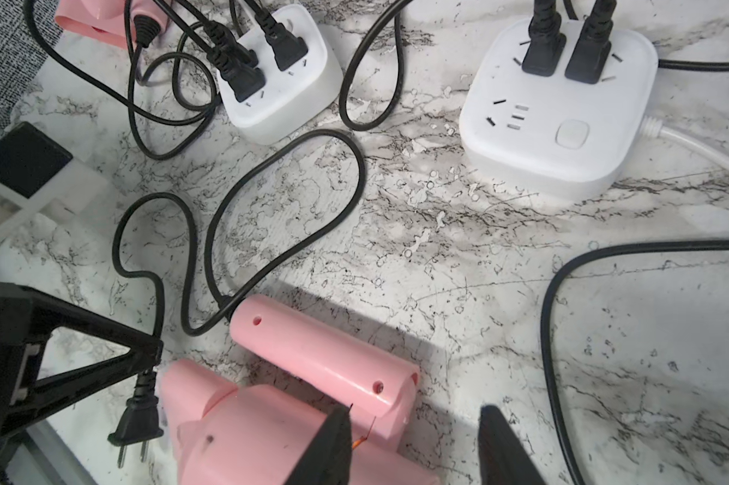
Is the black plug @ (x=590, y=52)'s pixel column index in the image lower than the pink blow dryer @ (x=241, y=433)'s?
no
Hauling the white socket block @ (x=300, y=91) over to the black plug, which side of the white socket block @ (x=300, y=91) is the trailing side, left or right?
left
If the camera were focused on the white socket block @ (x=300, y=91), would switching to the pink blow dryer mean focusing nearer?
yes
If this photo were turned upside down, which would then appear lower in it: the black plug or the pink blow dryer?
the black plug
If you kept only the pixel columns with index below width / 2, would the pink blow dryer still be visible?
yes
